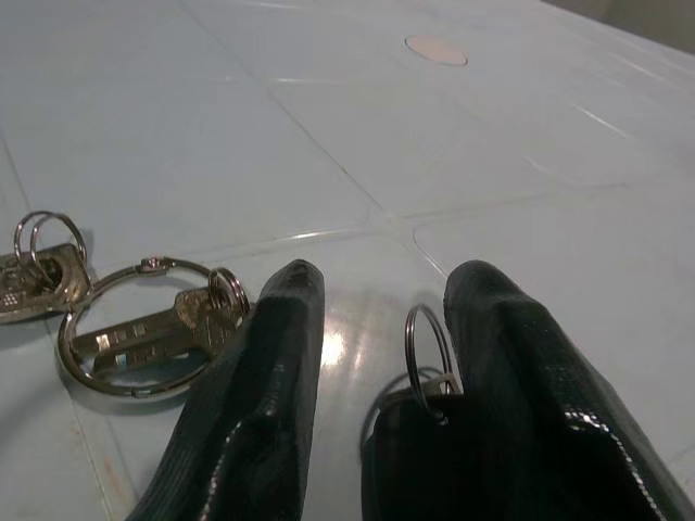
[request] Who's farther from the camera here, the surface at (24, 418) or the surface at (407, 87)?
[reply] The surface at (407, 87).
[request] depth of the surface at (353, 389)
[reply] 10.5 centimeters.
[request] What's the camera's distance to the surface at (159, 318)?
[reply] 10.7 centimeters.
